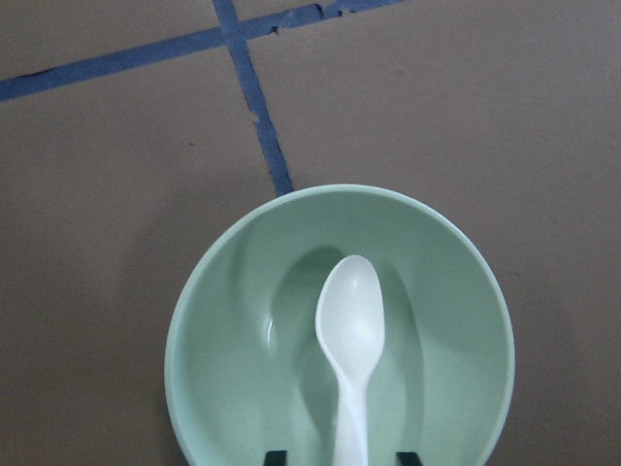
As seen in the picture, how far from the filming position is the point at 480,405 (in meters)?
0.193

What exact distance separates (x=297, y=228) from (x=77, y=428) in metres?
0.137

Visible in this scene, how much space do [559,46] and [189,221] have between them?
0.750 ft

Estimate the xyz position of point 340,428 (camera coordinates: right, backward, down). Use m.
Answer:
(0.010, -0.162, 0.069)

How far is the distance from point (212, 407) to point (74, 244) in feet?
0.328

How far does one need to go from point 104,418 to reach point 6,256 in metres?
0.087

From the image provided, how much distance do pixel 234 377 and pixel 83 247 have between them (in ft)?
0.307

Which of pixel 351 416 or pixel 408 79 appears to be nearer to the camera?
pixel 351 416

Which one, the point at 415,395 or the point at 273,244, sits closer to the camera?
the point at 273,244

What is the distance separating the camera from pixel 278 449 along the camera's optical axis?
0.671ft

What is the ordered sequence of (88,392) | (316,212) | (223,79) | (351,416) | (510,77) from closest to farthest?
(351,416)
(316,212)
(88,392)
(223,79)
(510,77)

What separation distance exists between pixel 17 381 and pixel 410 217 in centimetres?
19.0

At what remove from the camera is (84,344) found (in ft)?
0.685

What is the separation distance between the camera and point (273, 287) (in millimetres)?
210

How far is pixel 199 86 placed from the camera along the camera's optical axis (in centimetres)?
22.6

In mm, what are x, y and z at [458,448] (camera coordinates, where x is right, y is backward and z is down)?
(63, -192, 91)

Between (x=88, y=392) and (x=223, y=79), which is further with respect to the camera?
(x=223, y=79)

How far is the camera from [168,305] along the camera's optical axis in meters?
0.215

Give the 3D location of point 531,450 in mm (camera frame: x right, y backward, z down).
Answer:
(116, -237, 113)

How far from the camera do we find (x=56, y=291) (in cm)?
20.9

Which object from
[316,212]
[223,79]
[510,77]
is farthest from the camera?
[510,77]

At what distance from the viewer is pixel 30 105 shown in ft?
0.699

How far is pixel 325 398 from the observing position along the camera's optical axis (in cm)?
21.5
